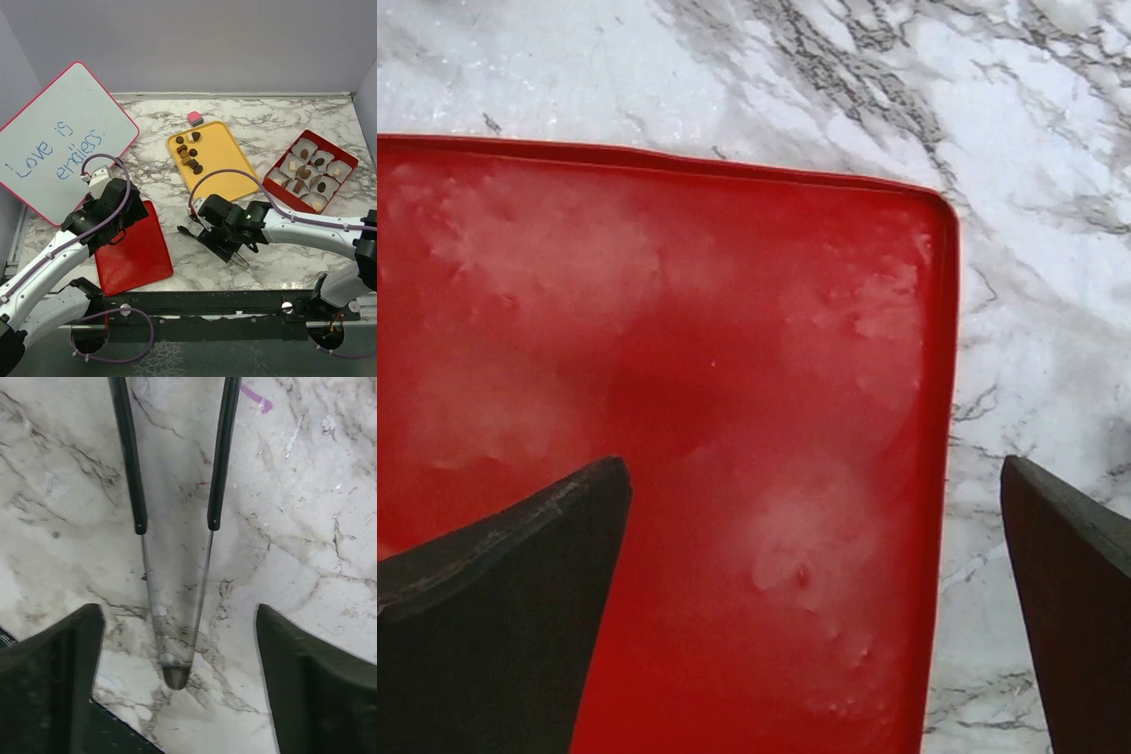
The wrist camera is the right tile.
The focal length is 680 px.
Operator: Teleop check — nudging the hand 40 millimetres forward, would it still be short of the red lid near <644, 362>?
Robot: Yes
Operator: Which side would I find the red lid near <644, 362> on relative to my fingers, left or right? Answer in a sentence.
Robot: In this image, the red lid near <644, 362> sits on the gripper's left.
